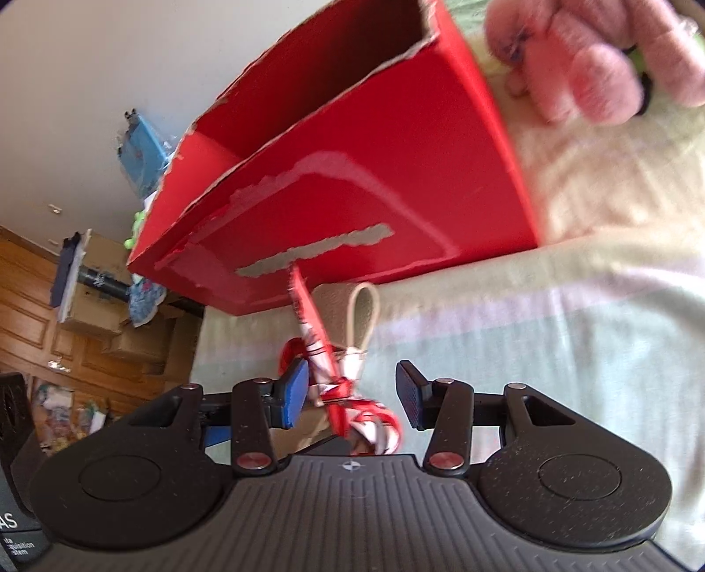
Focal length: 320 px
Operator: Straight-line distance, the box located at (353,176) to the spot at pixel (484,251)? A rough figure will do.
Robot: 89 mm.
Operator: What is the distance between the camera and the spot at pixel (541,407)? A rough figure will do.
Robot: 73 mm.
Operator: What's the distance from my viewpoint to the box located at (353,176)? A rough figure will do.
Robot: 129 mm.
